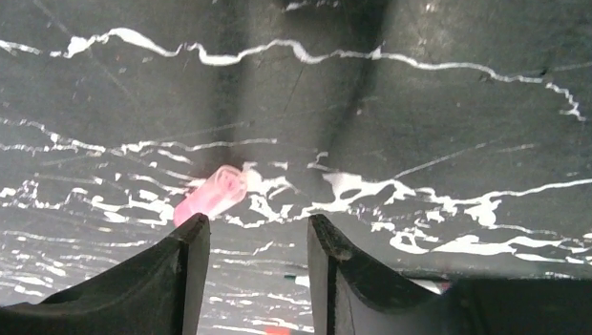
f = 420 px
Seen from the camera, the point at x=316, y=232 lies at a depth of 0.122 m.
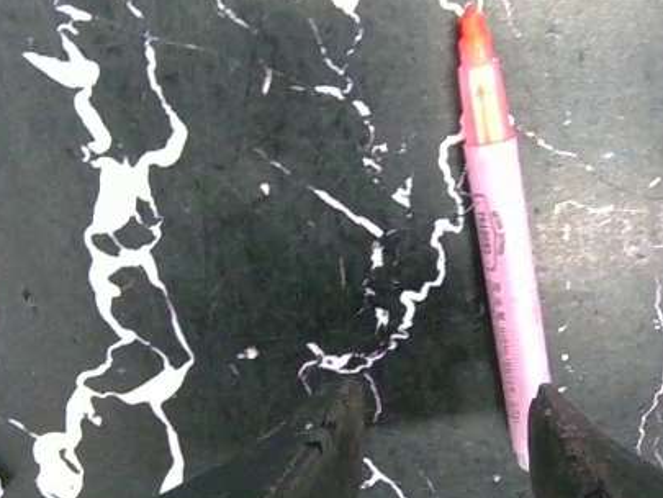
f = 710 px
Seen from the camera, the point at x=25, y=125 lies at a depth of 0.158 m.
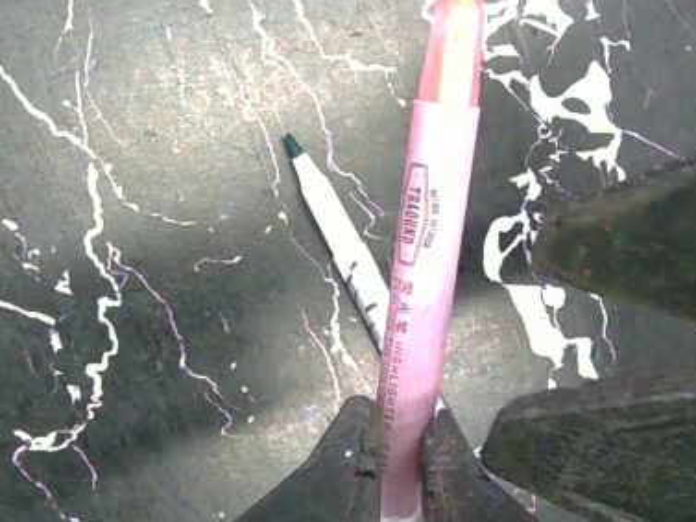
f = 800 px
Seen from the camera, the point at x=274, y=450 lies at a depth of 0.233 m.
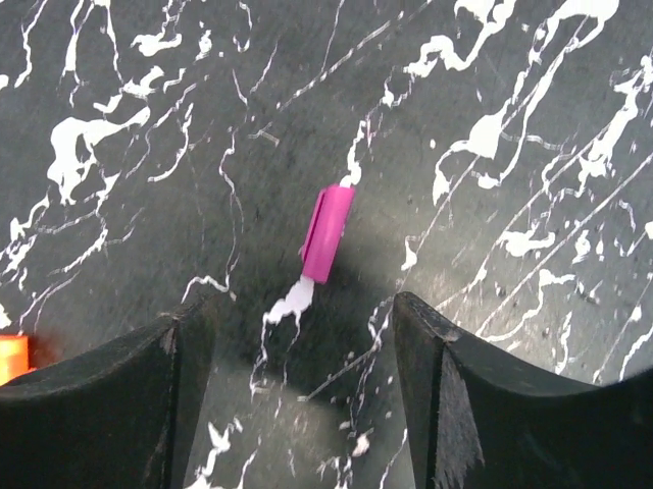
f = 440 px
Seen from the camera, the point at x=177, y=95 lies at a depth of 0.205 m.
